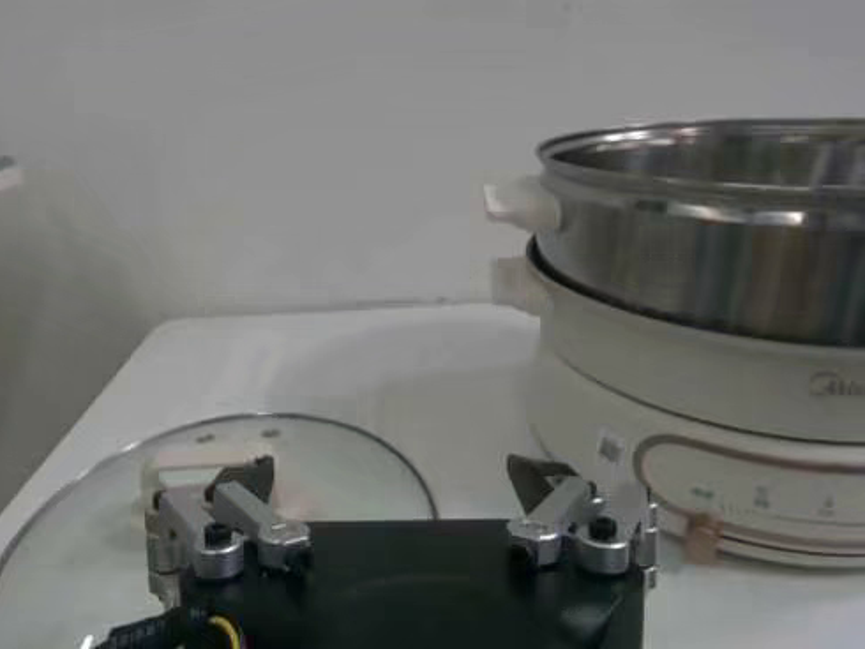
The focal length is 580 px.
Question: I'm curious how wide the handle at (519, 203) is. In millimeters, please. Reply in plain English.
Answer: I'd put it at 46 millimeters.

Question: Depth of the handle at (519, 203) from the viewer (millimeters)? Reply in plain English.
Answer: The depth is 366 millimeters.

